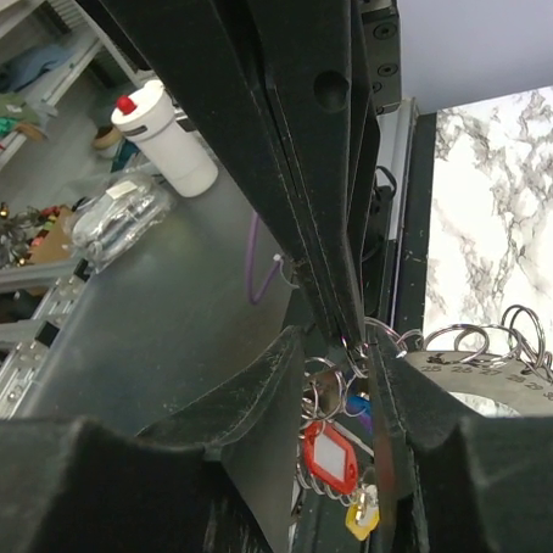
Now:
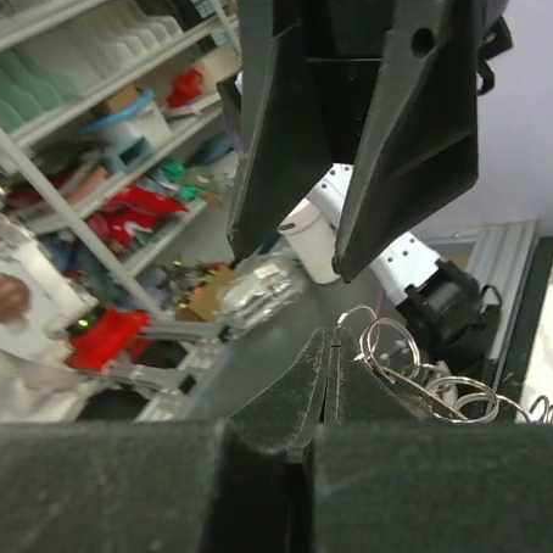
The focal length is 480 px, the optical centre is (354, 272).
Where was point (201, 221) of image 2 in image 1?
[23, 159]
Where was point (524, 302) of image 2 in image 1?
[412, 181]
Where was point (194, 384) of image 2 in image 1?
[56, 332]
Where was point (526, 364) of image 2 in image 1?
[426, 239]
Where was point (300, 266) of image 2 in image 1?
[162, 181]
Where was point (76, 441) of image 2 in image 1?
on the gripper
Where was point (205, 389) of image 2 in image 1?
[71, 335]
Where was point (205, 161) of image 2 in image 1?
[12, 87]
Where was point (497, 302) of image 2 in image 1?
[389, 183]
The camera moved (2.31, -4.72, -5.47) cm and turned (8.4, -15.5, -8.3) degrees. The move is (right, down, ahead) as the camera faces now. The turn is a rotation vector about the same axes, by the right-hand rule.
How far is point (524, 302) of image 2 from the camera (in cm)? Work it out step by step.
In image 1: (412, 181)
Lens distortion: small
Corrected for the turn = (412, 181) rotated by (-8.4, 15.5, 8.3) degrees = (558, 268)
Shift in x = 558 − 524 = 34 px
Pixels from centre = 558 − 354 = 204 px
Depth = (focal length × move right − pixels from centre × move ahead) ÷ shift = (480 × 2.31 − 204 × (-5.47)) ÷ 34 = (1108.8 − (-1115.88)) ÷ 34 = 2224.68 ÷ 34 = 65.4 cm
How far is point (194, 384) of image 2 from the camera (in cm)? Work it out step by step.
In image 1: (56, 332)
Lens distortion: small
Corrected for the turn = (56, 332) rotated by (-8.4, 15.5, 8.3) degrees = (199, 363)
Shift in y = 363 − 384 = -21 px
Pixels from centre = 363 − 272 = 91 px
Depth = (focal length × move down − pixels from centre × move ahead) ÷ shift = (480 × (-4.72) − 91 × (-5.47)) ÷ (-21) = (-2265.6 − (-497.77)) ÷ (-21) = -1767.83 ÷ (-21) = 84.2 cm
